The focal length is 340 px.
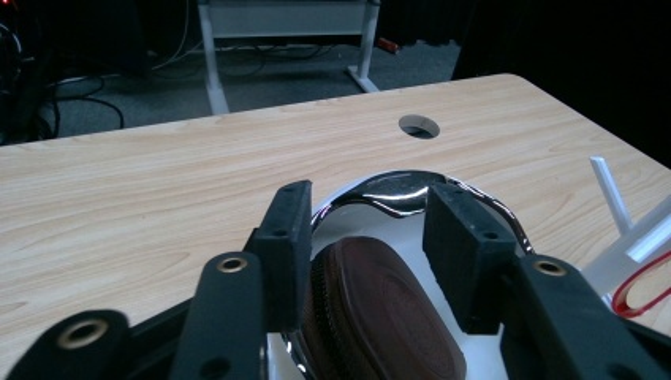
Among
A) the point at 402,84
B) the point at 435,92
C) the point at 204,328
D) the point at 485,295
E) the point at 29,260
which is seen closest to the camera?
the point at 204,328

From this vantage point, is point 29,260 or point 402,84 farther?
point 402,84

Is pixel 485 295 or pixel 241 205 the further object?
pixel 241 205

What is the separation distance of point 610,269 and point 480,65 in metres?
1.243

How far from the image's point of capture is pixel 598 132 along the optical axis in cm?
45.1

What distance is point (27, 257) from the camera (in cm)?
23.9

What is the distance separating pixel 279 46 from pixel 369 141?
6.303ft

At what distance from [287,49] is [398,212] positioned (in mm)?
2138

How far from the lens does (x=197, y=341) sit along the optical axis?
0.161 feet

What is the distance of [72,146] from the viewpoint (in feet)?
1.054

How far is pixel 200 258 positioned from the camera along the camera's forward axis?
0.253 m

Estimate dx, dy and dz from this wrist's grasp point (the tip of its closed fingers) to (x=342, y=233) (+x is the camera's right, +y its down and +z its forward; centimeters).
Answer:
(-0.6, 1.3, 4.7)

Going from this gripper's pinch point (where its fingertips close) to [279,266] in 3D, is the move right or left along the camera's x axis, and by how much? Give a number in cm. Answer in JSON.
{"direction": "left", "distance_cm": 2.2}

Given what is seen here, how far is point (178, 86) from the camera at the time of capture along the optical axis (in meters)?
1.650

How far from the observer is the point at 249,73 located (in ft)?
5.967

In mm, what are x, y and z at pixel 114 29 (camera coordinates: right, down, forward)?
(-822, -599, 1266)

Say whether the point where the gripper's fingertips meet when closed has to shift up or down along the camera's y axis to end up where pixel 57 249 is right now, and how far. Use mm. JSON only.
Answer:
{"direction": "down", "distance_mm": 35}

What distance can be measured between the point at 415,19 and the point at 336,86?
0.843 m

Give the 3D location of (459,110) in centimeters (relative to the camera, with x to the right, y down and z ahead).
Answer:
(16.3, -10.6, 45.1)

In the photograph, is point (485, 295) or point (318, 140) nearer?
point (485, 295)

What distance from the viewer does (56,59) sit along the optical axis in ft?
4.942

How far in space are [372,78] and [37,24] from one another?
1.561 metres

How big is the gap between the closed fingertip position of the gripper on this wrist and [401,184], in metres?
0.049

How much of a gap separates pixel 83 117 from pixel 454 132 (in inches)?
61.29

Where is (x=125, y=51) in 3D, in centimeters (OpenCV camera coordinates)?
(-80.9, -53.6, 131.3)

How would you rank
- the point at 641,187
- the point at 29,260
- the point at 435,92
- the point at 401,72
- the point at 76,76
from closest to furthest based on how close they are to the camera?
the point at 29,260 → the point at 641,187 → the point at 435,92 → the point at 76,76 → the point at 401,72

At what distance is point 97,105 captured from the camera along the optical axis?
1474mm
